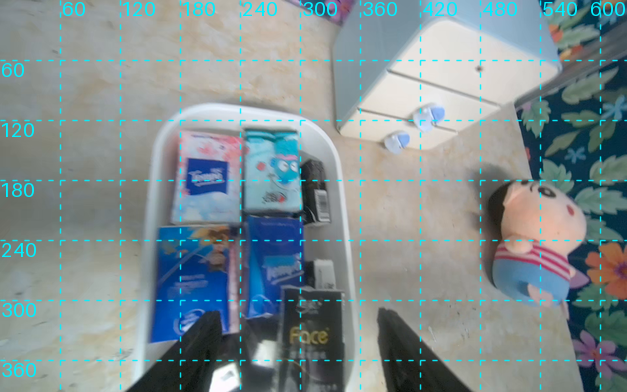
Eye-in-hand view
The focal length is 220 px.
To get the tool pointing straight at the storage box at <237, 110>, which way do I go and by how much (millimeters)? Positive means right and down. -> (-60, -64)
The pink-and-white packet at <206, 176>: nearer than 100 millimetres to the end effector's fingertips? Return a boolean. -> False
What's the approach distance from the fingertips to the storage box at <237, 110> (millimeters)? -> 148
